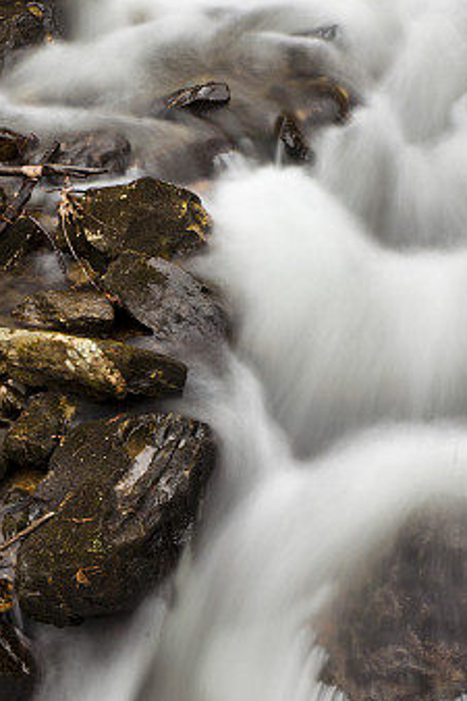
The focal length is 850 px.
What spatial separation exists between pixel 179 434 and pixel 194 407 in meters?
0.40

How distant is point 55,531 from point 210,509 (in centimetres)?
68

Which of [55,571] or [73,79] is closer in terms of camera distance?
[55,571]

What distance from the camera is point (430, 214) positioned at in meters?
4.67

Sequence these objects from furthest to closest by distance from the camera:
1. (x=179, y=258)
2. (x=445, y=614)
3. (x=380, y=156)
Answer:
(x=380, y=156)
(x=179, y=258)
(x=445, y=614)

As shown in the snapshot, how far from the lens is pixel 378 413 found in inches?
155

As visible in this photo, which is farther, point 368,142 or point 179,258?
point 368,142

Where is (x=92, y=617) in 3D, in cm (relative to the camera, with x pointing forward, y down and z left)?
(319, 92, 49)

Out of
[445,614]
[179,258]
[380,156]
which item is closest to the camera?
[445,614]

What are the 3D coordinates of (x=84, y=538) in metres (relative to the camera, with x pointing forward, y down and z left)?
(3.07, 0.62, 0.51)

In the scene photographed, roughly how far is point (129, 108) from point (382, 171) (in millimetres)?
1630

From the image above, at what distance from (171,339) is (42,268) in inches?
31.3

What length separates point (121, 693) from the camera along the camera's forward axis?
3.21 meters

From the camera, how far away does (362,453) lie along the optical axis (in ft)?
12.6

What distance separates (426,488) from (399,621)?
1.98 feet

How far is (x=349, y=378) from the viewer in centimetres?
405

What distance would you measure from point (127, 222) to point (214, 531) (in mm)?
1515

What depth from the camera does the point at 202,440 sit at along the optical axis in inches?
135

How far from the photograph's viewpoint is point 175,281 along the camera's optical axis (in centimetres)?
395

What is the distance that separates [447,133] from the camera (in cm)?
492

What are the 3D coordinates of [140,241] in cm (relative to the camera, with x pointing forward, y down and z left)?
(409, -54, 45)

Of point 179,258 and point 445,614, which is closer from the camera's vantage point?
point 445,614

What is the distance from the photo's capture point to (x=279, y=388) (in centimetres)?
399
